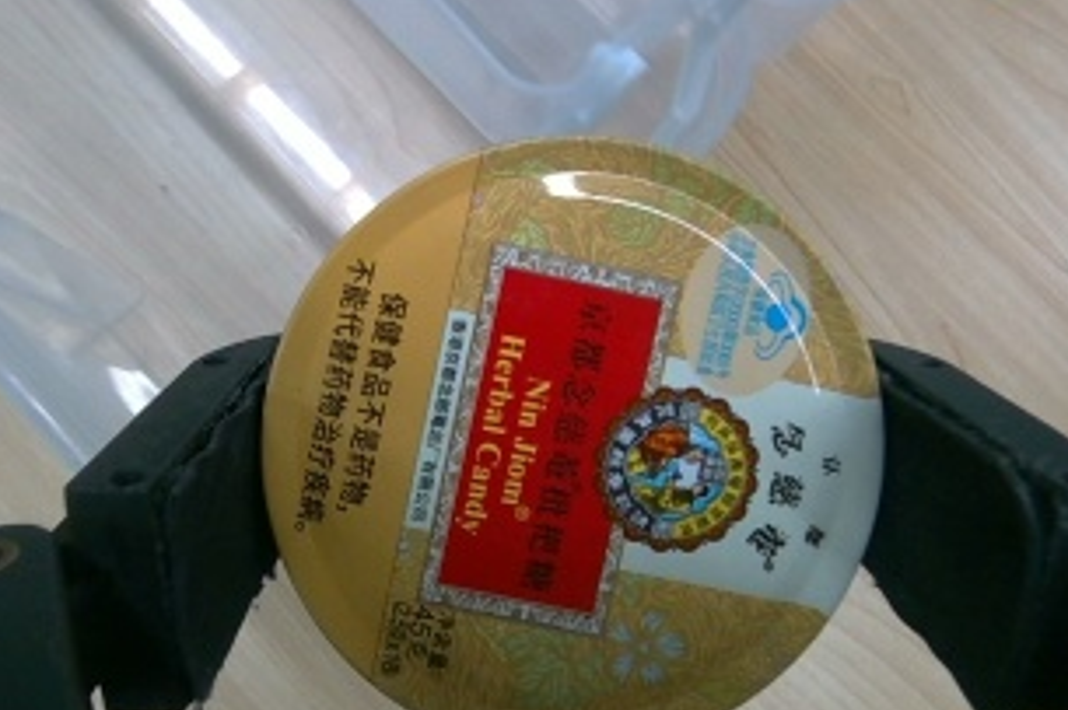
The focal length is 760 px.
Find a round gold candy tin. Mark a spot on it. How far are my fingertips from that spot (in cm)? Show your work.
Where the fingertips would meet: pixel (555, 390), depth: about 11.2 cm
Round gold candy tin: pixel (576, 435), depth: about 7.9 cm
Forward = object depth - fingertip depth = 7.9 - 11.2 = -3.3 cm
Right of the fingertips: about 0.0 cm
Down from the fingertips: about 0.2 cm
Distance = sqrt(forward^2 + right^2 + down^2) = sqrt((-3.3)^2 + 0.0^2 + 0.2^2) = 3.3 cm
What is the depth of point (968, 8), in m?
0.314
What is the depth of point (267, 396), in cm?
8.1
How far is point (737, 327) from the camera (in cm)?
7.9
